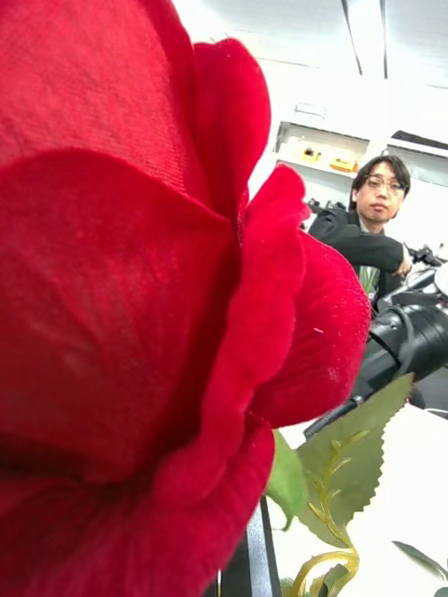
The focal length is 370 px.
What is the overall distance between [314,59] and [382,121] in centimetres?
118.2

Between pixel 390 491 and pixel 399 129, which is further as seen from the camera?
pixel 399 129

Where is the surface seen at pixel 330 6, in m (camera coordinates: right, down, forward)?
(1.029, -2.775, 3.422)

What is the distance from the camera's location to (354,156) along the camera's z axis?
188.28 inches

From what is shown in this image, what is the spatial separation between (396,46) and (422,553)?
4.772 metres

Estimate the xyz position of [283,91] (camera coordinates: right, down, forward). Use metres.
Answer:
(0.833, -2.821, 4.943)

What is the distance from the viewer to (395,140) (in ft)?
15.325

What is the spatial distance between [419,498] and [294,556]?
0.285m

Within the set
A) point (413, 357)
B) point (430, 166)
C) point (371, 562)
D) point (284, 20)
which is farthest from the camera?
point (430, 166)

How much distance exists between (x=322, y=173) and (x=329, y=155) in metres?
0.268

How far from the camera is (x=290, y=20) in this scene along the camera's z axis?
383.3cm

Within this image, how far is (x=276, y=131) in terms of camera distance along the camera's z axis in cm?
497.8

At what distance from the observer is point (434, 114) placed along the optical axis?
14.778 feet

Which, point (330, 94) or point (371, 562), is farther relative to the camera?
point (330, 94)

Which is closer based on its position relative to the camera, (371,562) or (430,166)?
(371,562)

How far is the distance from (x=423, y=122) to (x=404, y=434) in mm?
5009

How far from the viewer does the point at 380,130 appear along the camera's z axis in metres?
4.722

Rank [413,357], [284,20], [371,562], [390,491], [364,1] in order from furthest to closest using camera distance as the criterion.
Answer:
[284,20] → [364,1] → [390,491] → [371,562] → [413,357]

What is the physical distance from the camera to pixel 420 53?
12.685 ft

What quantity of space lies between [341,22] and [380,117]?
142.2cm

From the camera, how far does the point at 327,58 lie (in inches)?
177.03

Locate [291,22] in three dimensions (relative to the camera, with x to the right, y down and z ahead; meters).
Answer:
(0.744, -2.957, 3.869)

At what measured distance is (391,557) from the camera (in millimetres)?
501
